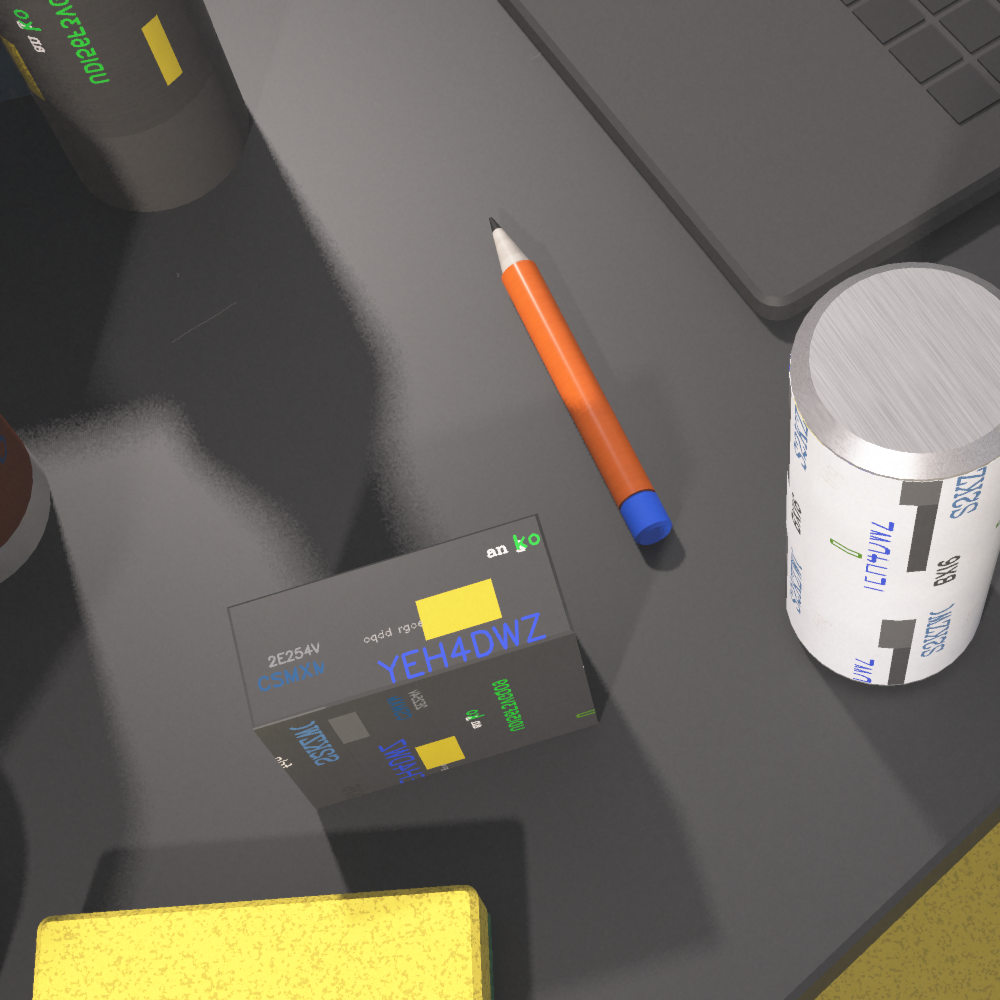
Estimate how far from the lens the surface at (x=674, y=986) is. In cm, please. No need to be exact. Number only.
47

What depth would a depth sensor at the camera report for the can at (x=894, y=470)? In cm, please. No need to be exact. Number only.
38

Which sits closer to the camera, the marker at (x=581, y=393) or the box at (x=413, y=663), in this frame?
box

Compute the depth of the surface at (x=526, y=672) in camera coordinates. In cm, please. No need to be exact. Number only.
46

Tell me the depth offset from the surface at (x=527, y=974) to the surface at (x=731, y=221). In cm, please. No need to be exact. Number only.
8

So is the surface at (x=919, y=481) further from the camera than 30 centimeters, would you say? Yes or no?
Yes.

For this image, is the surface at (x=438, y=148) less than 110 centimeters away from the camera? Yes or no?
Yes.

